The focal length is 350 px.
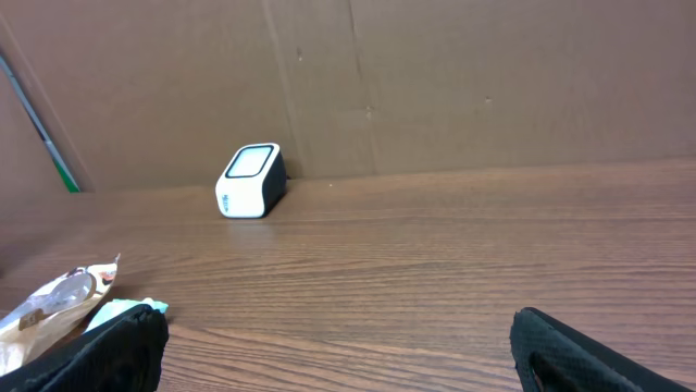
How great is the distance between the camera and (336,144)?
65.4cm

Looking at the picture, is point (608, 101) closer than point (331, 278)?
No

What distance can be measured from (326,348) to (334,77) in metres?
0.438

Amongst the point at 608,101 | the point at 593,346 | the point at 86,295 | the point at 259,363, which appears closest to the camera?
the point at 593,346

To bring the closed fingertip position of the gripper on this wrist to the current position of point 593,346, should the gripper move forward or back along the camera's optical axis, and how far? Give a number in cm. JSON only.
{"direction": "back", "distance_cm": 2.4}

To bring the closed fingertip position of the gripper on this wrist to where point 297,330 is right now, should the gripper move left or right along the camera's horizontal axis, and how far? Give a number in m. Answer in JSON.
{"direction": "left", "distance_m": 0.046}

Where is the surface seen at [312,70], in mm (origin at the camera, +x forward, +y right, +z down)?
(602, -55, -212)

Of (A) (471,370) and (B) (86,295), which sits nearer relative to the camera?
(A) (471,370)

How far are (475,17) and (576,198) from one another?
0.287m

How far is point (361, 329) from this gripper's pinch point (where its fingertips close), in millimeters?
255

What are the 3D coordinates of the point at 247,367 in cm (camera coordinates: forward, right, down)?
(31.5, -8.8, 15.5)

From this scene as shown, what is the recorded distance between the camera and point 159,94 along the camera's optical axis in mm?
729

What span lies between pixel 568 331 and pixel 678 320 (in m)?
0.305

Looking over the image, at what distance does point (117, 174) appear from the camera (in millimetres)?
892

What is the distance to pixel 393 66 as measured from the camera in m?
0.563

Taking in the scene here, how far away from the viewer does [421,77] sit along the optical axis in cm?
55.9

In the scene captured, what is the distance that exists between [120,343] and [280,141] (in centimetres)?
63.2

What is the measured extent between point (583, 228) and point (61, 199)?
1093 millimetres

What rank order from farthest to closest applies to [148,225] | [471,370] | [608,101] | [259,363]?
[148,225]
[608,101]
[259,363]
[471,370]

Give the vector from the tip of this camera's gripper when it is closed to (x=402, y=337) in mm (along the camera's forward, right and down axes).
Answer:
(219, 52, 92)

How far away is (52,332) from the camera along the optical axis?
361 mm

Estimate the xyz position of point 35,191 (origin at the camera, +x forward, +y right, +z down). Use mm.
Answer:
(957, -849, -9)

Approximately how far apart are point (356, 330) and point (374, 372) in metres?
0.049

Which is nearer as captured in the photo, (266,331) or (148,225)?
(266,331)

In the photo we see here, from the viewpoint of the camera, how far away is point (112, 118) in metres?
0.806

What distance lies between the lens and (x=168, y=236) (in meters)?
0.581

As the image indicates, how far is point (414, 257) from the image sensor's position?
16.32 inches
